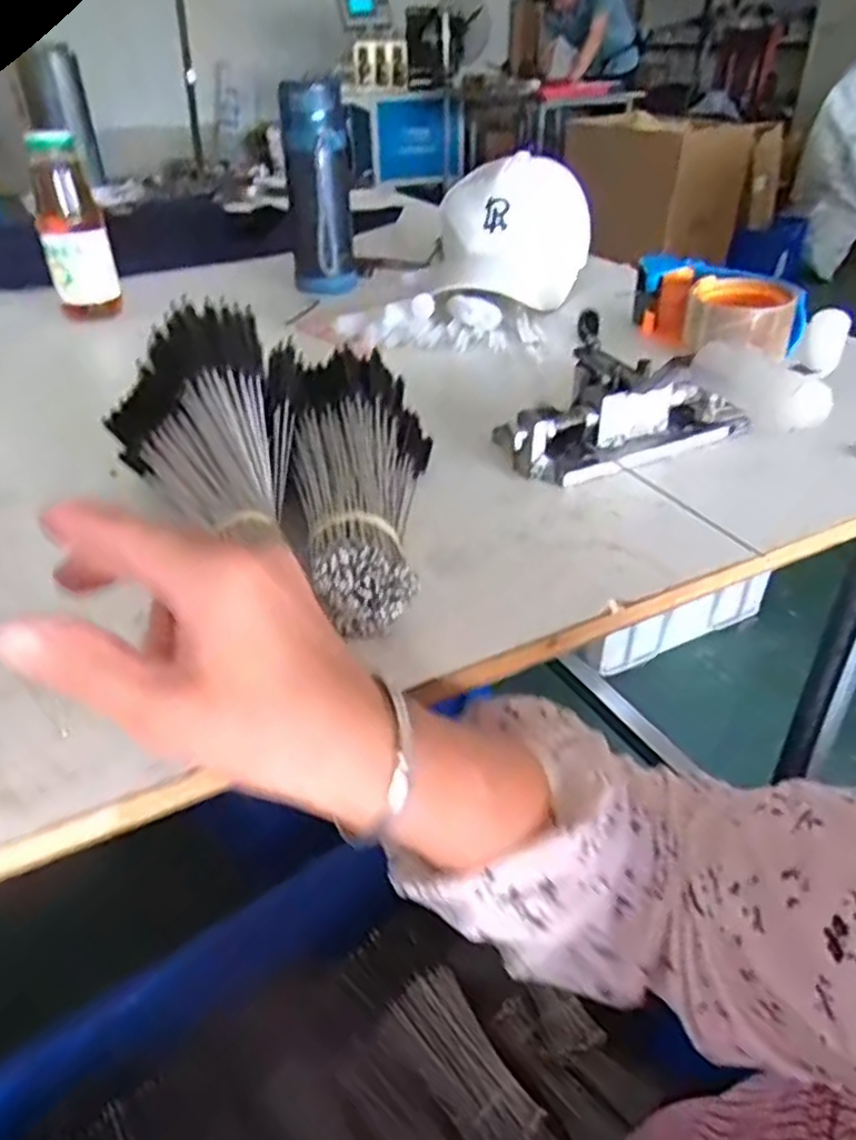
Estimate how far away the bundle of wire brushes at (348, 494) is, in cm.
41.3
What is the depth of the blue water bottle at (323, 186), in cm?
81.0
